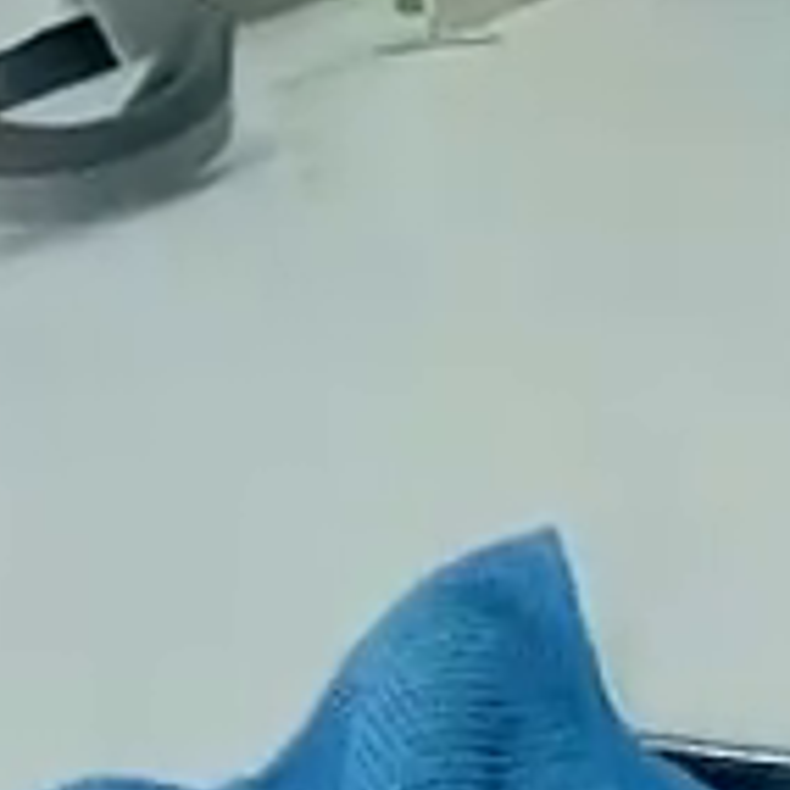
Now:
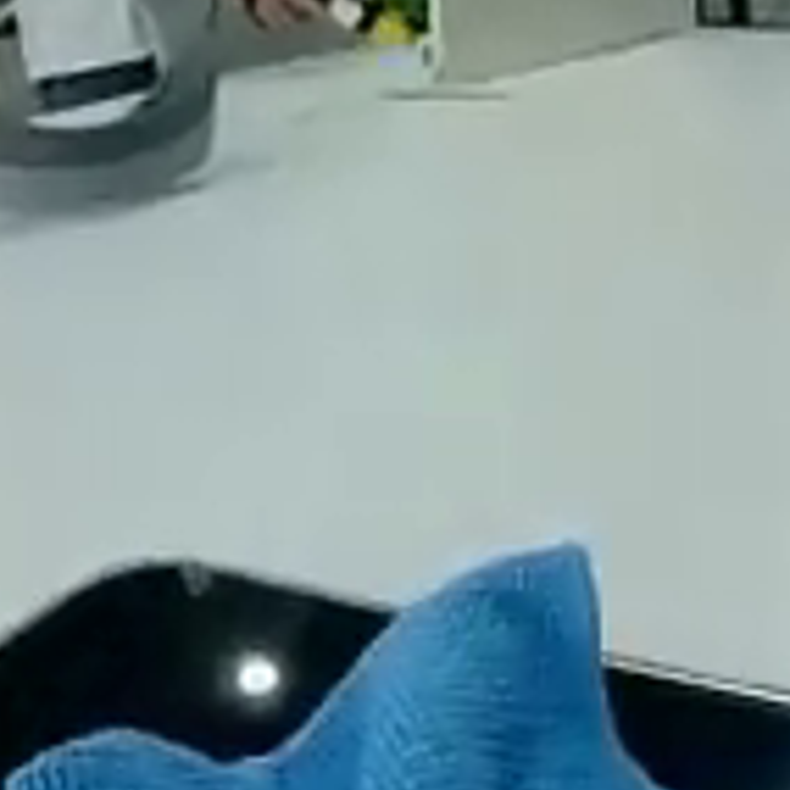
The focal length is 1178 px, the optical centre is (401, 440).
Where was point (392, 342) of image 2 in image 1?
[581, 351]
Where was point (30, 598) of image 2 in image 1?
out of view
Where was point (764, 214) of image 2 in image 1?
out of view
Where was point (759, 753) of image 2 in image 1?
out of view
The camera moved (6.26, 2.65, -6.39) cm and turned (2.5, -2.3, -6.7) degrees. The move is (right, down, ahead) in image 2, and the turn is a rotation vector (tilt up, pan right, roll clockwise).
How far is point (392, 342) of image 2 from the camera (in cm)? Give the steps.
In image 1: (581, 351)
Lens distortion: small
Corrected for the turn = (581, 351) rotated by (-2.5, 2.3, 6.7) degrees = (635, 426)
Disparity in x = 635 - 392 = 243 px
Pixels from centre = 635 - 401 = 234 px
Depth = (focal length * move right - pixels from centre * move ahead) / disparity = (1178 * 6.26 - 234 * (-6.39)) / 243 = (7374.28 - (-1495.26)) / 243 = 8869.54 / 243 = 36.5 cm
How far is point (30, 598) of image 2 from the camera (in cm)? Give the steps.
In image 1: out of view, so can't triangulate
Depth ~ 23.2 cm
